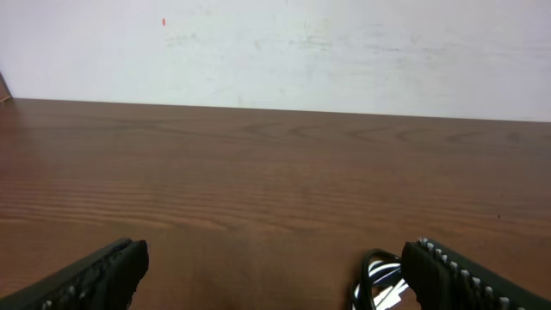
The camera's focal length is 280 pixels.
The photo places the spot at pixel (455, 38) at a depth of 52.2 cm.
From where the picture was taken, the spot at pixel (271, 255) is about 29.2 cm away.
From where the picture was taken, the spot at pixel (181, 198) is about 35.8 cm away.
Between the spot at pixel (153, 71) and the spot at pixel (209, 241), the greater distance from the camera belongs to the spot at pixel (153, 71).
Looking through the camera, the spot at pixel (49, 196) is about 34.6 cm away.
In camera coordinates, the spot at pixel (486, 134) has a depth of 56.0 cm.
